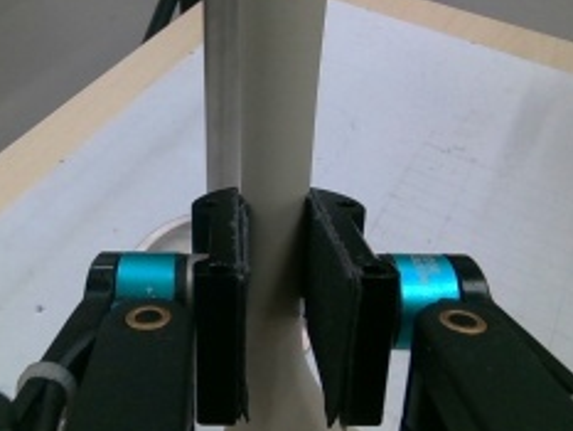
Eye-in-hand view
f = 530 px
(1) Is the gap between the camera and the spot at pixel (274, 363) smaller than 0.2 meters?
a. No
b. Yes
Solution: b.
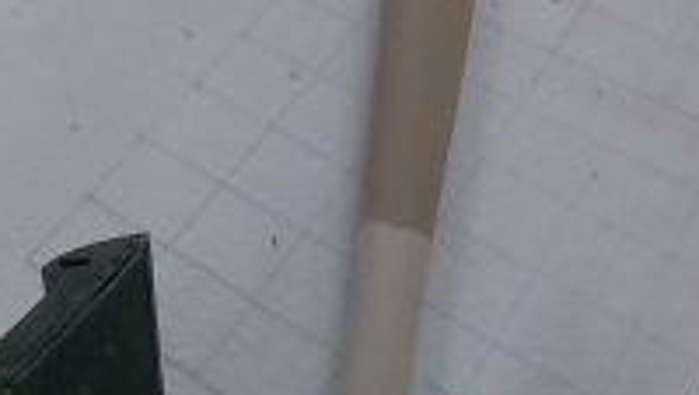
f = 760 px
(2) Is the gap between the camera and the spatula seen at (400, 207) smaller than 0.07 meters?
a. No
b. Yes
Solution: a.
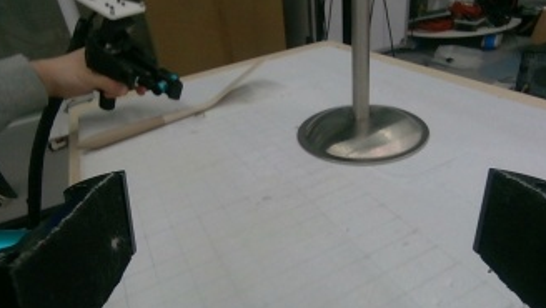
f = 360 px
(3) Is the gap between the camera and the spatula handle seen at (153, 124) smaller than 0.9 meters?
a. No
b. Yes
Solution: b.
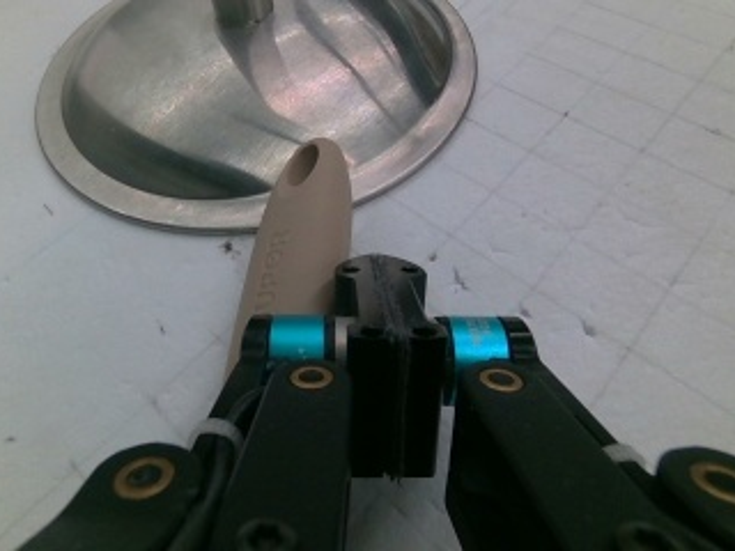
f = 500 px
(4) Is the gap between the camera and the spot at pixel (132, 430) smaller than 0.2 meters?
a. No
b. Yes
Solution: b.
